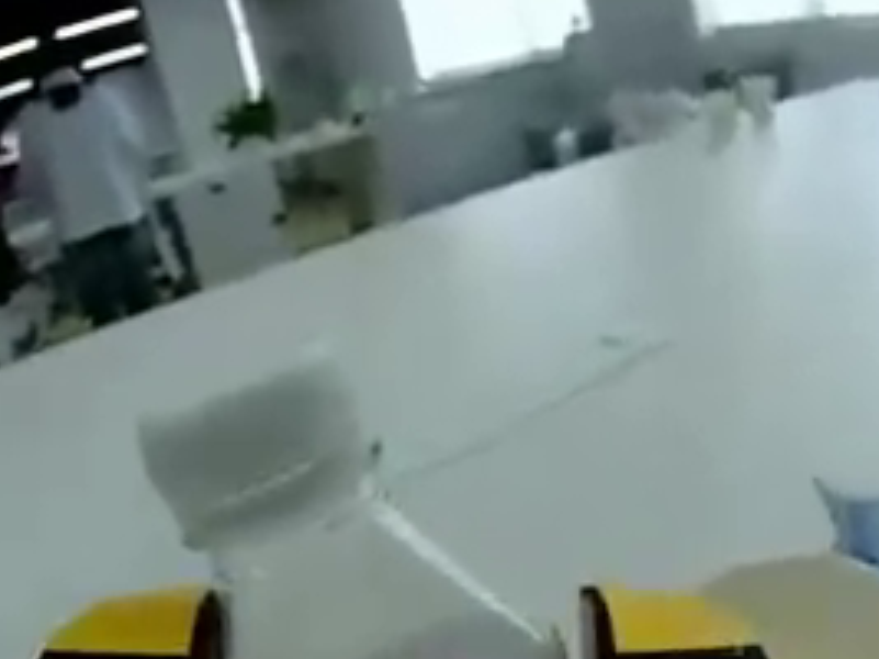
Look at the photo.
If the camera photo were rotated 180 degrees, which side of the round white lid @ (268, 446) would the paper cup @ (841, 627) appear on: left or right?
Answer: left
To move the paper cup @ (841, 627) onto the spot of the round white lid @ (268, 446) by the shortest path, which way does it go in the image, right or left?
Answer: left
